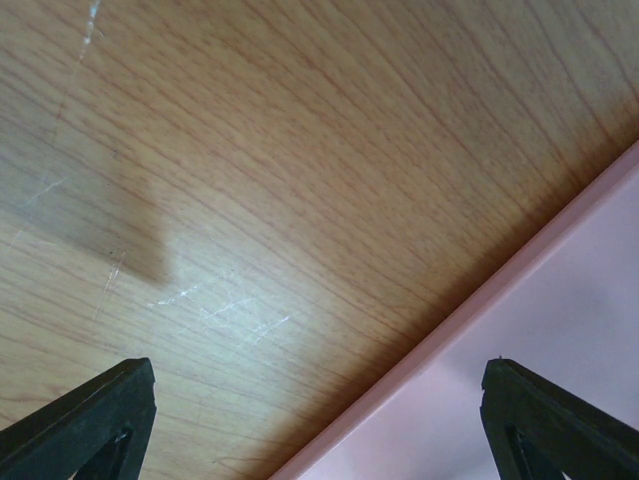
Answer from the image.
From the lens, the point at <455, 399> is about 17.1 cm away.
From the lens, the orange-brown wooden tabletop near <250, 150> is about 10.0 cm away.
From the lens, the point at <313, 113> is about 10.0 cm away.
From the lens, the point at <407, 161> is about 11.3 cm away.
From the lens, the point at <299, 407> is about 15.3 cm away.
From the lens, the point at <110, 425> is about 7.5 cm away.
